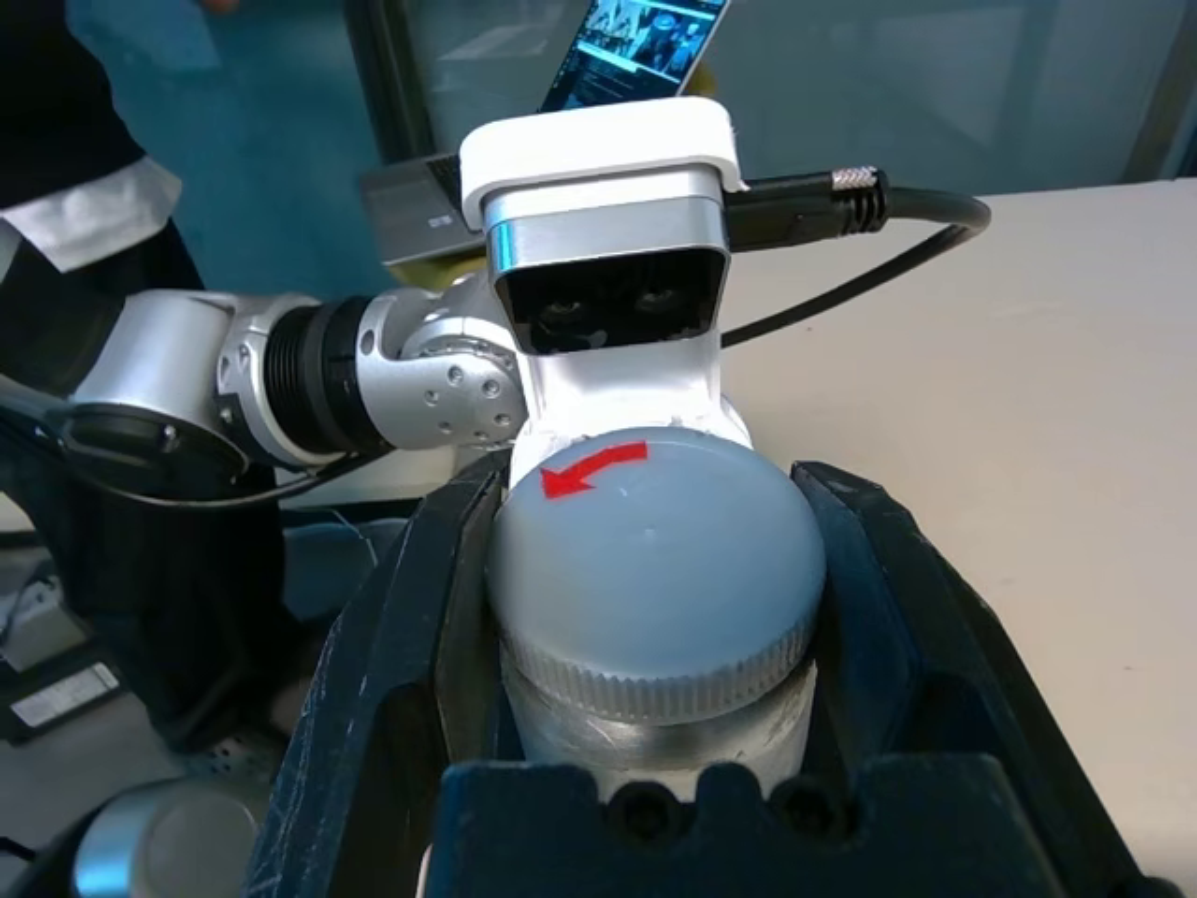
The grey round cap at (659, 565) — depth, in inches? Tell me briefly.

The grey round cap at (659, 565) appears at a camera distance of 3.9 in.

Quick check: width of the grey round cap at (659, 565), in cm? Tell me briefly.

Measured across, the grey round cap at (659, 565) comes to 4.6 cm.

